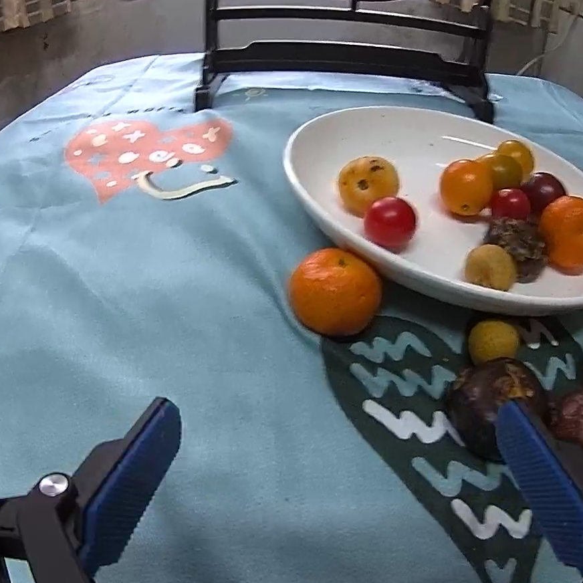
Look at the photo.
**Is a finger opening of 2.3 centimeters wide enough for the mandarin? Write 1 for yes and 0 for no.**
0

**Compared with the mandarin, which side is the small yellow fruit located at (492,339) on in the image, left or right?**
Right

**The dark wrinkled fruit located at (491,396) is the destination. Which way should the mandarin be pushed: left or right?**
Right

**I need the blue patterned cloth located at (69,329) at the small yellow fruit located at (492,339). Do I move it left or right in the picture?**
Right

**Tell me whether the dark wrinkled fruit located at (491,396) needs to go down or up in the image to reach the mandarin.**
Up

